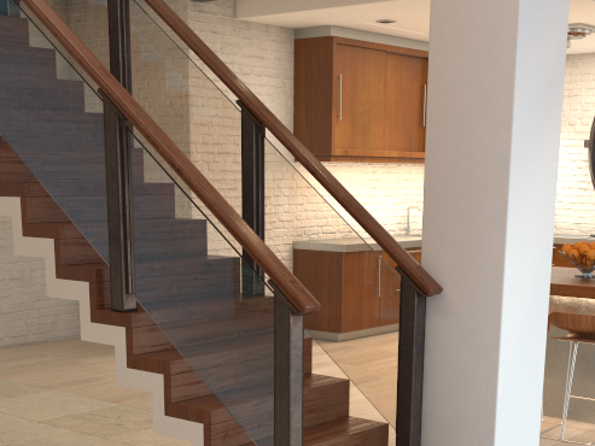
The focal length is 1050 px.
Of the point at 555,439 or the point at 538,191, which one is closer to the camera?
the point at 538,191

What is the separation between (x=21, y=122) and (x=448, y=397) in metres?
2.47

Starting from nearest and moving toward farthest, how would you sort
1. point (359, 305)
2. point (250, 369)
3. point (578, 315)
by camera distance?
point (250, 369), point (359, 305), point (578, 315)

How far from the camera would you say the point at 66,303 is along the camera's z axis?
10.1 metres

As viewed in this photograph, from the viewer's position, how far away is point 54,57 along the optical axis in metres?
5.18

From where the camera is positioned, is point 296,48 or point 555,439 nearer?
point 555,439

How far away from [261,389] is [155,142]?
1.16 m

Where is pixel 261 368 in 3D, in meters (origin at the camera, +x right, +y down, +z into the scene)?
(-0.15, 0.60, 4.41)

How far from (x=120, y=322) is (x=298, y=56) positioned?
5.64 metres

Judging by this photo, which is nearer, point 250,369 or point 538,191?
point 250,369

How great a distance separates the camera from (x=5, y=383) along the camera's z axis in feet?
25.8

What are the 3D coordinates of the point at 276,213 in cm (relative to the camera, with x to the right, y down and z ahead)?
(-10, -4, 551)

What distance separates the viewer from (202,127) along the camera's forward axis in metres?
5.84

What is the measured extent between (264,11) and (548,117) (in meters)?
4.80

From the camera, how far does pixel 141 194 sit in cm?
484

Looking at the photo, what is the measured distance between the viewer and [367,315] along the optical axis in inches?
203

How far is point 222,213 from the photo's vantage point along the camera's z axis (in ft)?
14.6

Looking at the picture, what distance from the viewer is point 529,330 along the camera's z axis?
4943 millimetres

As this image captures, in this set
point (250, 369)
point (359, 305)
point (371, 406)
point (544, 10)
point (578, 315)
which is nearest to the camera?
point (250, 369)

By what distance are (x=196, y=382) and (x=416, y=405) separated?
106cm

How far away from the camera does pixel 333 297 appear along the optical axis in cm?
529

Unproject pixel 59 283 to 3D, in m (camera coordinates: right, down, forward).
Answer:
(-1.15, 0.29, 5.18)

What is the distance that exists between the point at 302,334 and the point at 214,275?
51 centimetres
